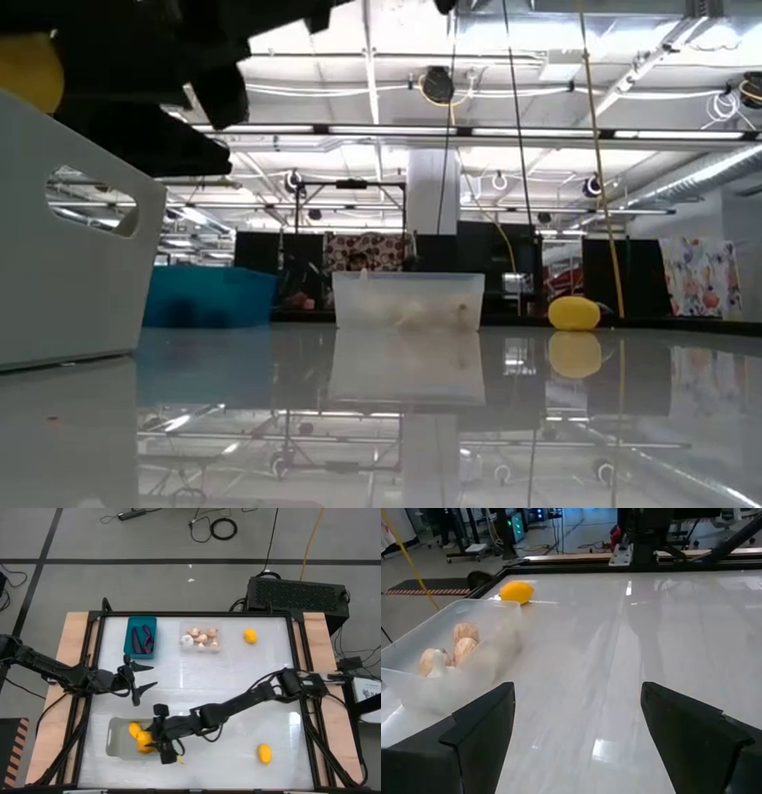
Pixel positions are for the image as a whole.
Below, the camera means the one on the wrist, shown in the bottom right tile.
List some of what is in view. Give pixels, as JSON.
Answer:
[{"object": "clear basket", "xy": [450, 655]}]

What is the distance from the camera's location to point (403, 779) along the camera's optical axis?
0.040m

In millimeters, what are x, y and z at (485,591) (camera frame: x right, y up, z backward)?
(-211, 148, -623)

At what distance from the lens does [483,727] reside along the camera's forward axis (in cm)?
7.2

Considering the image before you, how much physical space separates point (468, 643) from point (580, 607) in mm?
232

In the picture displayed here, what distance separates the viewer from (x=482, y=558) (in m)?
4.236

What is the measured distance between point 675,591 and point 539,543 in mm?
4190

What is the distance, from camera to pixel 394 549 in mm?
5489

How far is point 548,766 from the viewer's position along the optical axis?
0.790 ft

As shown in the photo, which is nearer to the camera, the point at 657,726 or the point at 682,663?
the point at 657,726

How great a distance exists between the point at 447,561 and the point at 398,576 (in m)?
0.816

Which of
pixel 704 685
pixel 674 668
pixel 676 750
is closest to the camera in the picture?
pixel 676 750

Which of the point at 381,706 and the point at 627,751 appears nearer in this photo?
the point at 627,751

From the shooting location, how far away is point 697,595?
50.2 centimetres

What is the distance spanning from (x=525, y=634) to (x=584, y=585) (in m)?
0.224

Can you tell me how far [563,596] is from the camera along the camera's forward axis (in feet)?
1.830

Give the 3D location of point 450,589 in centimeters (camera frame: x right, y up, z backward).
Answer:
(-157.2, 79.9, -323.9)

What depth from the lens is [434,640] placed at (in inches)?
14.96
